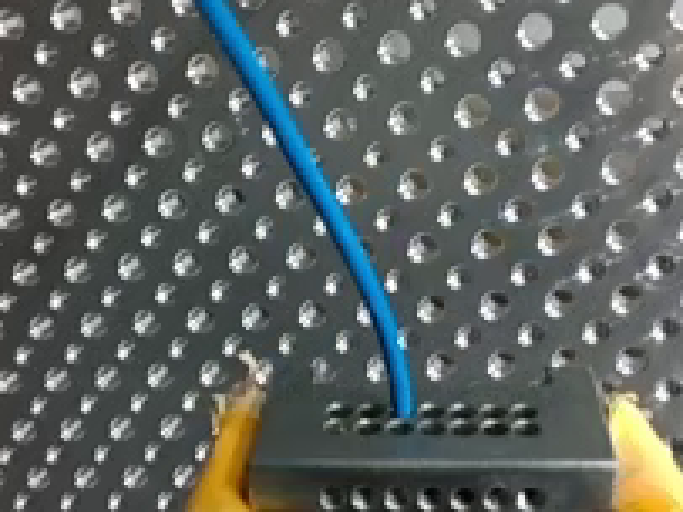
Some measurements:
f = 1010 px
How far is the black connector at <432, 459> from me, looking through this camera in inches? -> 4.4 in from the camera.
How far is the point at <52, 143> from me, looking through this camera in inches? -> 13.2 in from the camera.
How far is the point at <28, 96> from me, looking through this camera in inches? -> 13.1 in from the camera.
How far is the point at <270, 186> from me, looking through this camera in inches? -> 12.5 in from the camera.
